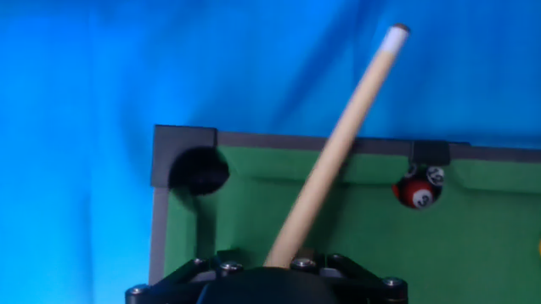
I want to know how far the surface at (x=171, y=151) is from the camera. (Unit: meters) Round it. Roughly 0.24 m.
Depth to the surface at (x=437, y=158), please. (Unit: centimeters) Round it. That's 24 cm.
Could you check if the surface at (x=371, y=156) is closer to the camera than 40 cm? yes
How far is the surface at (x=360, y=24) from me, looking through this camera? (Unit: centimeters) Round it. Looks like 31 cm.
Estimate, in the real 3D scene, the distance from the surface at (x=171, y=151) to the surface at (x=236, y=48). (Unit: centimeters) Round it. Looks like 11 cm.
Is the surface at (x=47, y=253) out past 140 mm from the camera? yes
